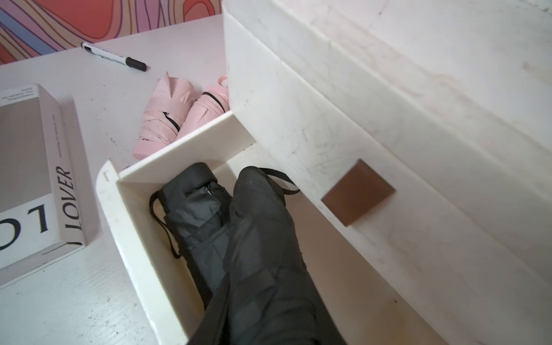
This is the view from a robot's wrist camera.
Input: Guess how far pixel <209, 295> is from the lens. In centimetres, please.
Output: roughly 13.9 centimetres
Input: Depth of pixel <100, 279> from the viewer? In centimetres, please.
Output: roughly 24.0 centimetres
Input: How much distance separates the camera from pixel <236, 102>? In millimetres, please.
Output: roughly 161 millimetres
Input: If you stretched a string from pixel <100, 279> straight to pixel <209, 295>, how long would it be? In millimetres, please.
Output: roughly 198 millimetres
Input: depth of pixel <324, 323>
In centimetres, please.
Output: roughly 6.3 centimetres
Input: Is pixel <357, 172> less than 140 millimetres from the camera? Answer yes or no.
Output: yes
